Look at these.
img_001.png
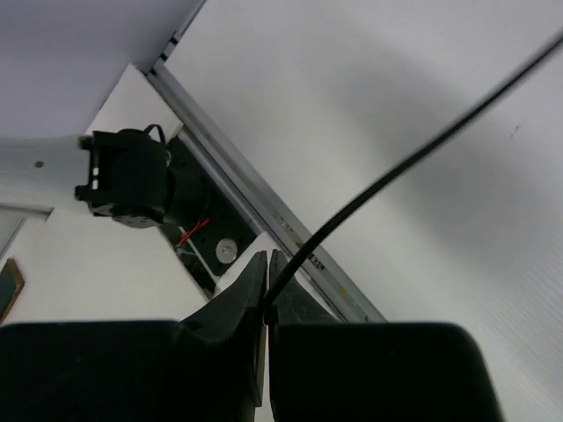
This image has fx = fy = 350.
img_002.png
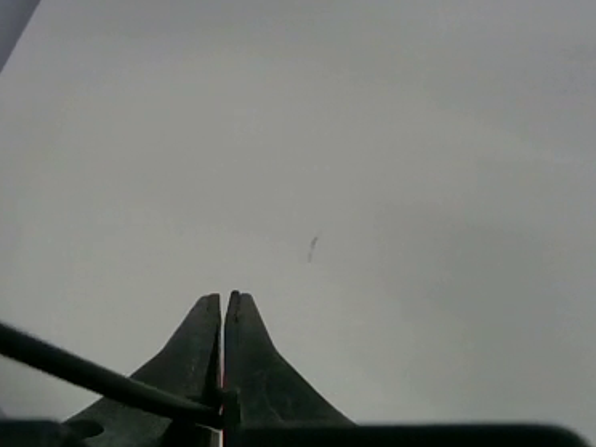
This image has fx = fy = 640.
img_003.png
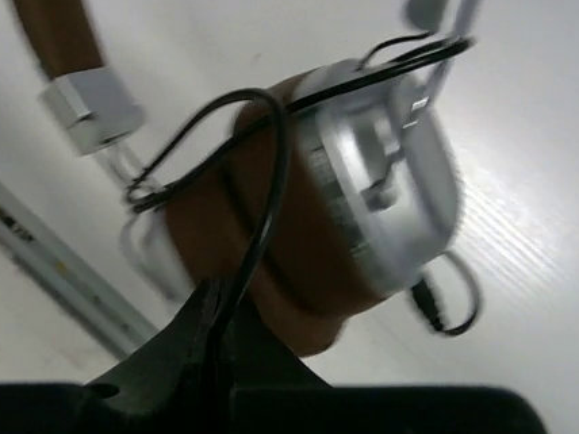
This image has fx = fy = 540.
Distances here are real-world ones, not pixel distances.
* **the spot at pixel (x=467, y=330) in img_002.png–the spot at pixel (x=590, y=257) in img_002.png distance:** 56 millimeters
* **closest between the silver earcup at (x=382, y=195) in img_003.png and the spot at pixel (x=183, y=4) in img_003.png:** the silver earcup at (x=382, y=195) in img_003.png
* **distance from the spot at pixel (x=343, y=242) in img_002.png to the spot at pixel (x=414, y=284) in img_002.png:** 45 millimeters
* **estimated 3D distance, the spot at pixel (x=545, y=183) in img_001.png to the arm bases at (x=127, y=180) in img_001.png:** 339 millimeters
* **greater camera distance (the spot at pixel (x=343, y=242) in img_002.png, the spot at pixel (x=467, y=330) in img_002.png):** the spot at pixel (x=343, y=242) in img_002.png
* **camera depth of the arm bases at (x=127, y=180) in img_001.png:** 308 millimeters
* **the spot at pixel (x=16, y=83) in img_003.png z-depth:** 363 millimeters
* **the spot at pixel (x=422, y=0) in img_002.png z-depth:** 349 millimeters
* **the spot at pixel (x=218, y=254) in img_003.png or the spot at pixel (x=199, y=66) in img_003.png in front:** the spot at pixel (x=218, y=254) in img_003.png
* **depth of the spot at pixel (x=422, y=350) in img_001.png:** 31 millimeters
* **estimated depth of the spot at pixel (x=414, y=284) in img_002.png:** 291 millimeters
